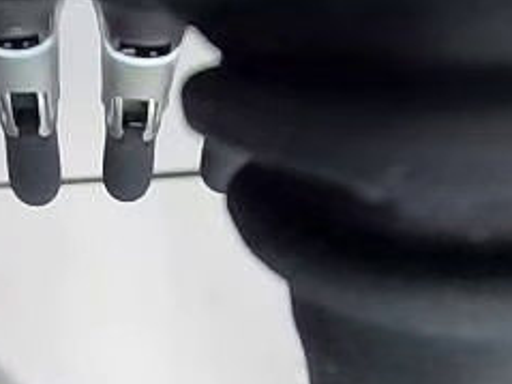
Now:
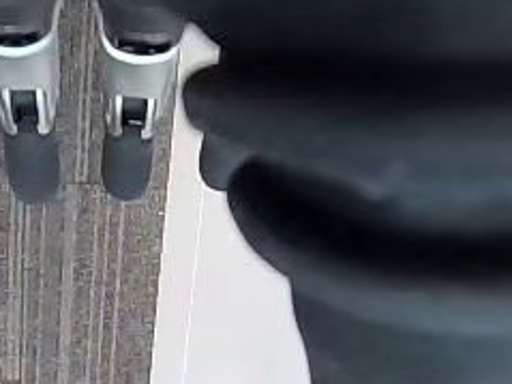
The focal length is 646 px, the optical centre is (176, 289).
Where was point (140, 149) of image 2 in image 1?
on the gripper
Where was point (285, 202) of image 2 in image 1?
on the gripper
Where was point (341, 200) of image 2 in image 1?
on the gripper
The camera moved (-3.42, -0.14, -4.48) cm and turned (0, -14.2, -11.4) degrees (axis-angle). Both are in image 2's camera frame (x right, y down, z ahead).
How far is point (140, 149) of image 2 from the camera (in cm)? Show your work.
Same point in image 1: it moves with the camera, so can't triangulate
Depth ≈ 15.9 cm
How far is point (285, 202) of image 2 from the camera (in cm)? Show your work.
Same point in image 1: it moves with the camera, so can't triangulate
Depth ≈ 6.1 cm
